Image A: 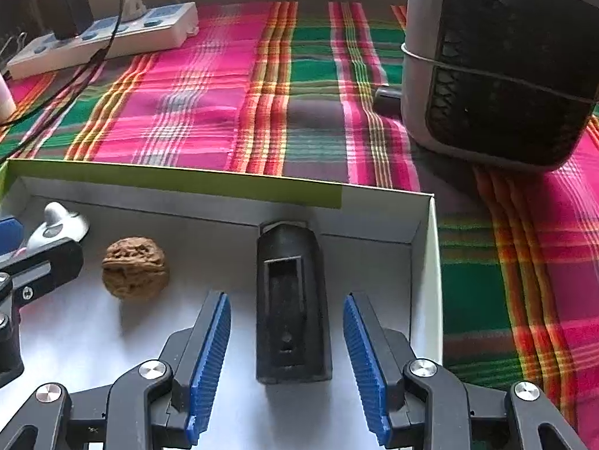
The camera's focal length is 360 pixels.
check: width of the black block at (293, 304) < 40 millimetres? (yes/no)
yes
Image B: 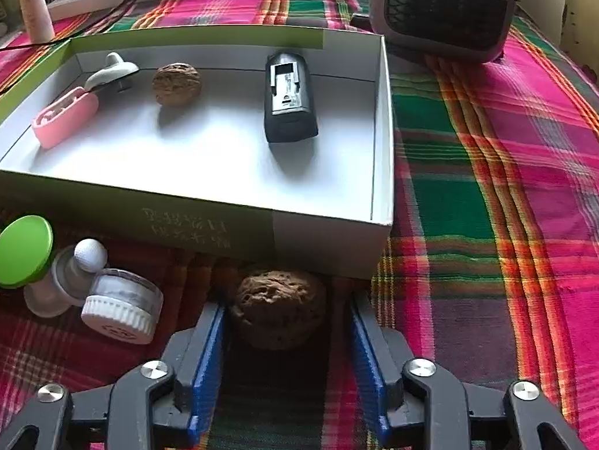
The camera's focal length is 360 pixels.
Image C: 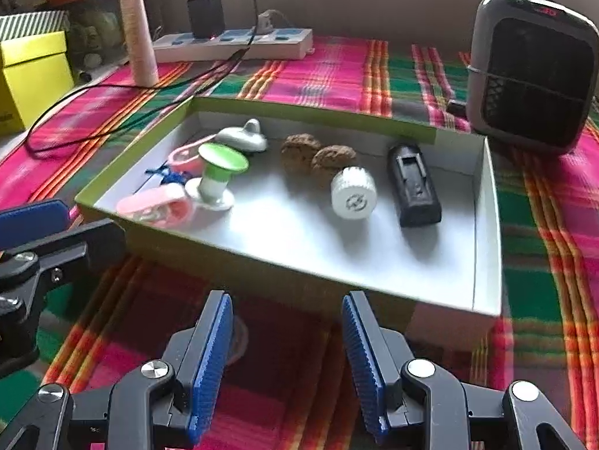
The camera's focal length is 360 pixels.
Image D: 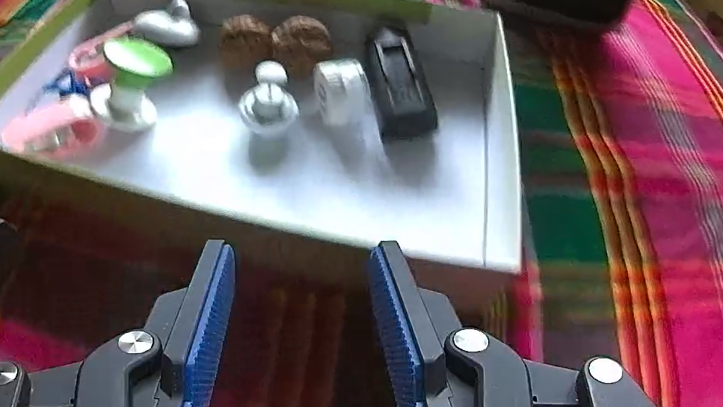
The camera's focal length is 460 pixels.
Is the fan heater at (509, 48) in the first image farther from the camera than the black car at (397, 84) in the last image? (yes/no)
no
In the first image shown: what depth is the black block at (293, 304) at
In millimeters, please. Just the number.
124
